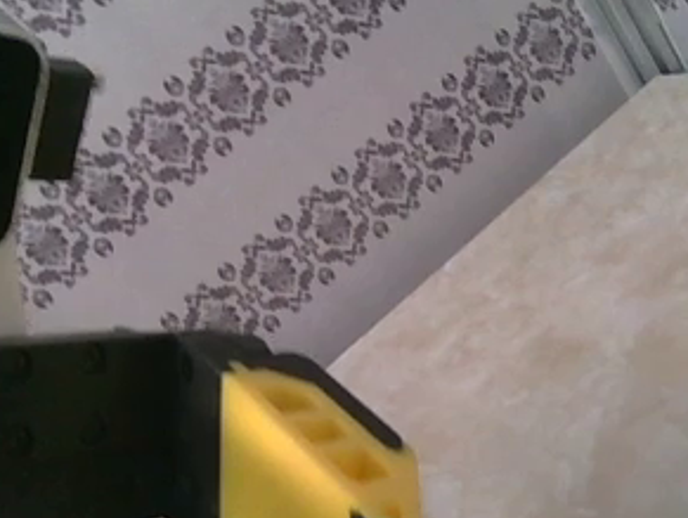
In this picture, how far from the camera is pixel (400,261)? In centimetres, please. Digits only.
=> 79.2
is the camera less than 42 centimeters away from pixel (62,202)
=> no
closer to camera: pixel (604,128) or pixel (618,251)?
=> pixel (618,251)
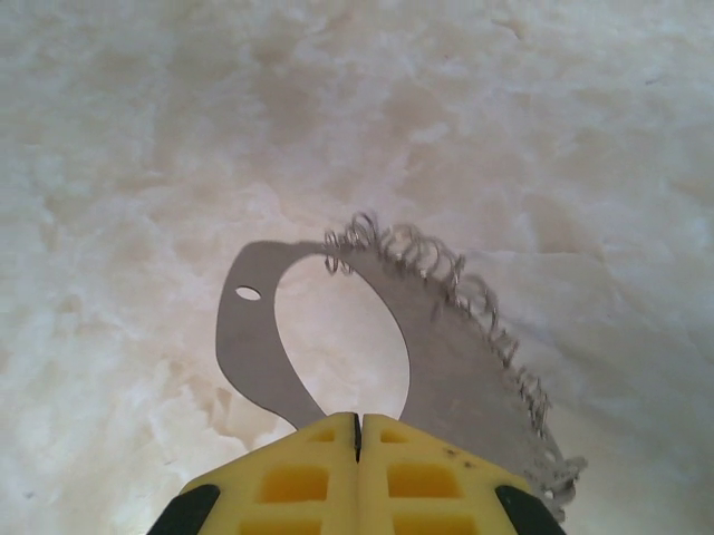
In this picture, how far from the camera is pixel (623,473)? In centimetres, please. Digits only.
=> 19.0
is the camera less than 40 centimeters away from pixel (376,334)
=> yes
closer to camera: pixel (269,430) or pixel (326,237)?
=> pixel (269,430)
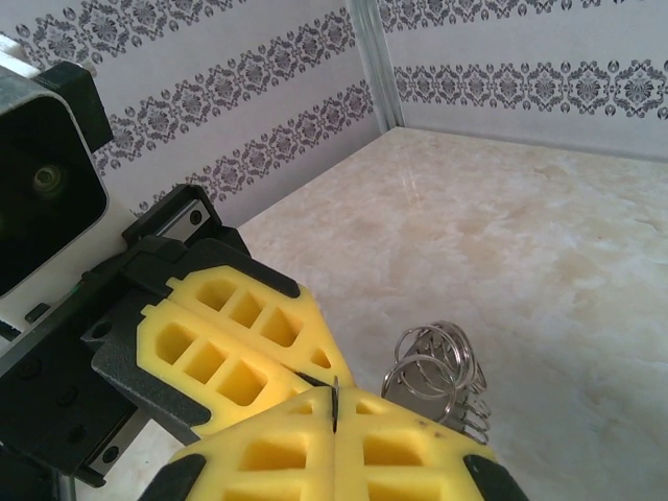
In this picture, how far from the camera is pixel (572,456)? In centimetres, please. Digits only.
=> 27.6
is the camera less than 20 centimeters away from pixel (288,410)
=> yes
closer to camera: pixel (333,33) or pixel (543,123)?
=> pixel (543,123)
